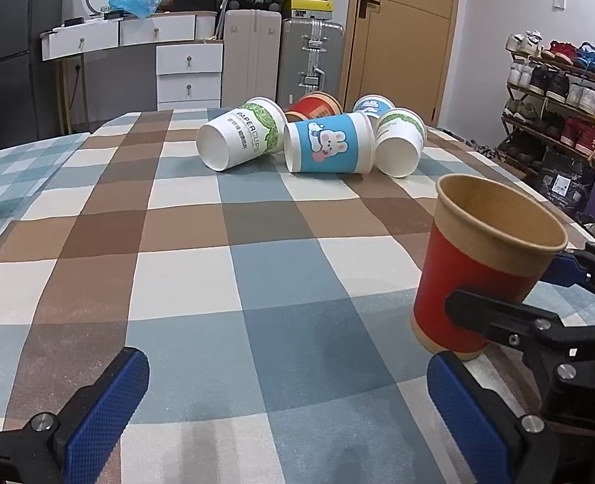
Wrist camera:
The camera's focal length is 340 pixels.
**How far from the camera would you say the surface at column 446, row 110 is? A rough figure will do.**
256cm.

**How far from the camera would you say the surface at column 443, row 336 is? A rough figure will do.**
16cm.

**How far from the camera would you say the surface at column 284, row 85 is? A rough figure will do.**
170cm.

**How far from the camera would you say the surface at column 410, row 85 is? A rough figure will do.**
239cm.

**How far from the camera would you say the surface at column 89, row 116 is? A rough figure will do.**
178cm.

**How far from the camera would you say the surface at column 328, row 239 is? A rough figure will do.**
26cm.

